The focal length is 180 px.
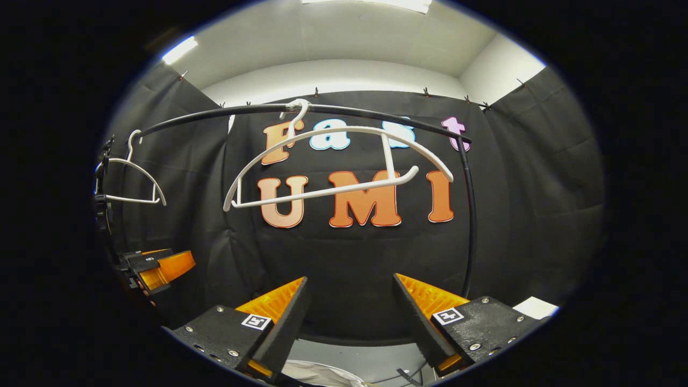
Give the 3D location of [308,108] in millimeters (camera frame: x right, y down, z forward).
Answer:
(-66, -180, 266)

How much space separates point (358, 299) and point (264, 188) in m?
0.911

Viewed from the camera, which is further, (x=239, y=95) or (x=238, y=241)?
(x=239, y=95)

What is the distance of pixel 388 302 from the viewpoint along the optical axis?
30.00 inches

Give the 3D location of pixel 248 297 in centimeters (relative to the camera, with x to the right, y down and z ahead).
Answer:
(-62.2, 72.7, 79.4)

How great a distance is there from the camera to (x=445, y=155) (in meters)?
0.859

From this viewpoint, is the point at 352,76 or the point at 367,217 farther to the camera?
the point at 352,76

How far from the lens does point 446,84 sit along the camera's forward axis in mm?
1271

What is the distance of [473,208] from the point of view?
1.090ft

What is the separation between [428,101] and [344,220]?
106.0cm

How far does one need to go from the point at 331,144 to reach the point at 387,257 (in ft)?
2.556

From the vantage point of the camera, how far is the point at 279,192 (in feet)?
3.151

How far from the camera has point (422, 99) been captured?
0.919 meters

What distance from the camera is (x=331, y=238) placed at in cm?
86.7

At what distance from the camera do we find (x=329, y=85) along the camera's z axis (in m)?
1.144

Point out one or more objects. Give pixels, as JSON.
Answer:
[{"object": "white sheet", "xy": [535, 307]}]

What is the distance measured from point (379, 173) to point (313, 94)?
81.4cm
